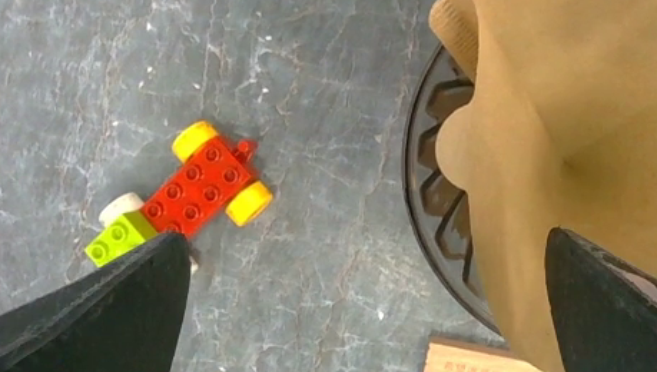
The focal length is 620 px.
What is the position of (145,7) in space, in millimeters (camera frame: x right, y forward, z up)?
(-113, 388, 111)

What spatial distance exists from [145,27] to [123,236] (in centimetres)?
13.3

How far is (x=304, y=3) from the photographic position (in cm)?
36.9

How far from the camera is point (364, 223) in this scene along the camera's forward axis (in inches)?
14.66

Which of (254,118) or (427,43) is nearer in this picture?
(427,43)

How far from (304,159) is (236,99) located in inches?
2.18

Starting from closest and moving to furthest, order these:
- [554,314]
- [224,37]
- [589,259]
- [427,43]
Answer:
[589,259]
[554,314]
[427,43]
[224,37]

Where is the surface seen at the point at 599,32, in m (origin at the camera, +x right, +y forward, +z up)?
(0.068, 0.150, 0.039)

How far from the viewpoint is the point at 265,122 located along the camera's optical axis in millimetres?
379

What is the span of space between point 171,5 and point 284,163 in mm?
121

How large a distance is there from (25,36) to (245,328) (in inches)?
9.18

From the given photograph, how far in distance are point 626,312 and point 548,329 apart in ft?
0.173

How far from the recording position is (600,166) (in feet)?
0.574

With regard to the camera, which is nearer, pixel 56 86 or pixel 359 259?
pixel 359 259

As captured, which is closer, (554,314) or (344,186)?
(554,314)

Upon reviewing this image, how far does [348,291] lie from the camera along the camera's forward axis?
0.377 meters

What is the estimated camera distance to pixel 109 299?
0.107 m

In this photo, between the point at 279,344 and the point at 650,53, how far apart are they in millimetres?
292

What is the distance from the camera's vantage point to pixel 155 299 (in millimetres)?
129

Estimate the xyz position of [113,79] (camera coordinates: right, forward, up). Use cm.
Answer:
(-13.4, 39.6, 6.7)

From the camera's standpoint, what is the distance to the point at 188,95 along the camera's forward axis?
387 mm

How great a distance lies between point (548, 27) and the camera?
5.84 inches

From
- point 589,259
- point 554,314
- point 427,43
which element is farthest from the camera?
point 427,43
